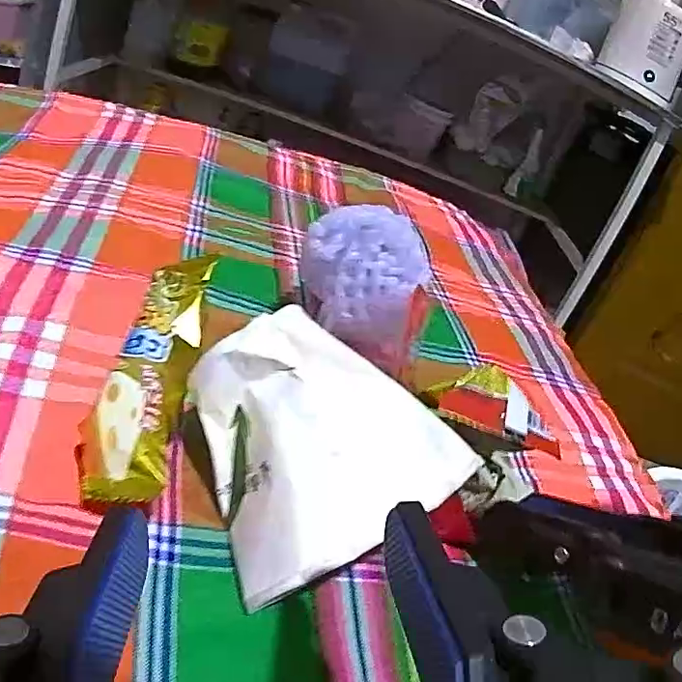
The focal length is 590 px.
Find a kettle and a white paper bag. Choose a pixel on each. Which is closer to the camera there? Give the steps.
Kettle: pixel (650, 44), depth: about 69.8 cm
White paper bag: pixel (338, 441), depth: about 17.3 cm
Comparison: 17.3 < 69.8
Closer: white paper bag
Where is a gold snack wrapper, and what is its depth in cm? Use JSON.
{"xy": [124, 463], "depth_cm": 16.7}
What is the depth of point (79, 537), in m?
0.165
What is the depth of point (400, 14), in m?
1.129
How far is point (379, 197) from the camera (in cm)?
47.0
